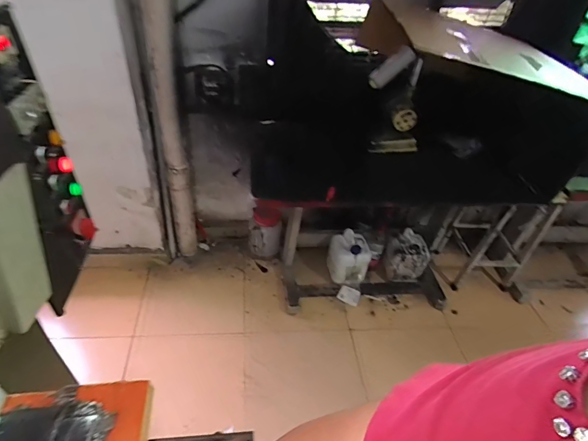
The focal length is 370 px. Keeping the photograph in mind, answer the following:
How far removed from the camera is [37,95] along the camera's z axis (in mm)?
606

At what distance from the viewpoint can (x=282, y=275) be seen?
6.566ft

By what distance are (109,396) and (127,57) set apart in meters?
1.169

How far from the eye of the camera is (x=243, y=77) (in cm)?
150.9

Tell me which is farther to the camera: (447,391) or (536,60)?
(536,60)

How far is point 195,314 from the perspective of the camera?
1.753m

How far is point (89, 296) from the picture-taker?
1915mm

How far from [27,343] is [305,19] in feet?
4.599

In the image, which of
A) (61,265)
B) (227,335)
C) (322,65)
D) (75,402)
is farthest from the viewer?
(227,335)

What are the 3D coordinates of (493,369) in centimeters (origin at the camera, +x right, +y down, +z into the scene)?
(10.5, 7.9, 20.2)

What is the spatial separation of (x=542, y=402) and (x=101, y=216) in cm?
182.0

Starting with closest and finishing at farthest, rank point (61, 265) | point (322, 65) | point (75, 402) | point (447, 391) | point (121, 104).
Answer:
point (447, 391), point (75, 402), point (61, 265), point (121, 104), point (322, 65)

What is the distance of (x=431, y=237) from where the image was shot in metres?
2.038

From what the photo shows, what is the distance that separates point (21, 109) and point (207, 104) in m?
1.035

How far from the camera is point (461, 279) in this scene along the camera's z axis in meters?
1.987

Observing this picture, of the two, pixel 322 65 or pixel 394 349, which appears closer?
pixel 322 65

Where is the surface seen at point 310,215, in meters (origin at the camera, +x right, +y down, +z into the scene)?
(0.100, -0.028, 2.307)

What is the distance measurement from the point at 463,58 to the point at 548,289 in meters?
1.607

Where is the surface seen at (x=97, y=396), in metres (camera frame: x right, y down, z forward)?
(-0.255, 0.228, 0.460)

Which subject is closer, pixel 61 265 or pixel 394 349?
pixel 61 265

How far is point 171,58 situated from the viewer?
1.325 metres

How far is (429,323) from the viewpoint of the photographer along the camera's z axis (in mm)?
1877

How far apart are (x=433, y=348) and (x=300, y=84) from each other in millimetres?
1369
